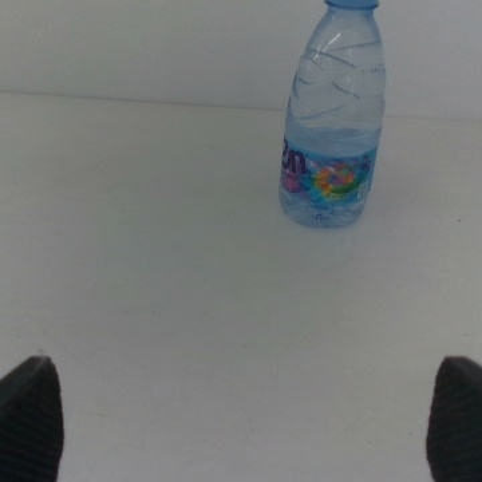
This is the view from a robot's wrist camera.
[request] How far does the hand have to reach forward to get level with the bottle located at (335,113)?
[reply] Estimated 0.294 meters.
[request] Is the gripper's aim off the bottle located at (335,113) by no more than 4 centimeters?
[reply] no
